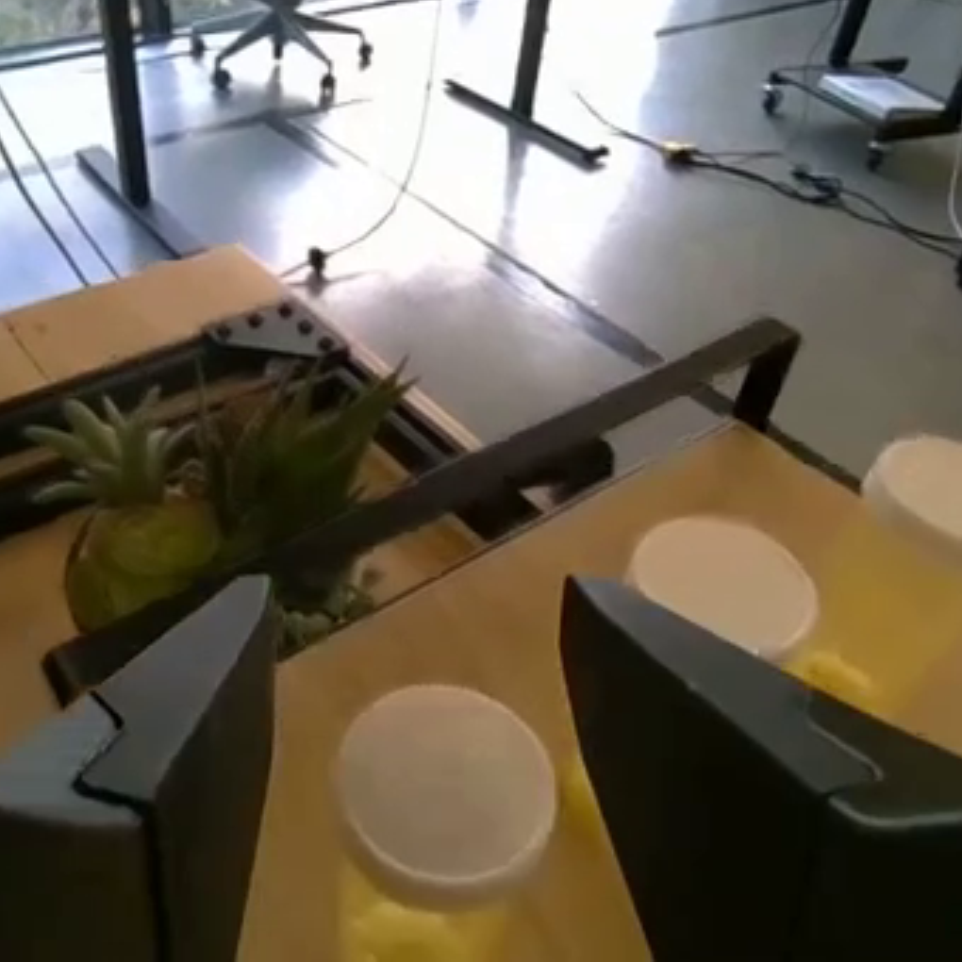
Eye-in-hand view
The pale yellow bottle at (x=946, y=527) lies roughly ninety-two millimetres from the fingertips.
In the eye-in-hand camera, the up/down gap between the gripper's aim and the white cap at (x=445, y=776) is nineteen millimetres down.
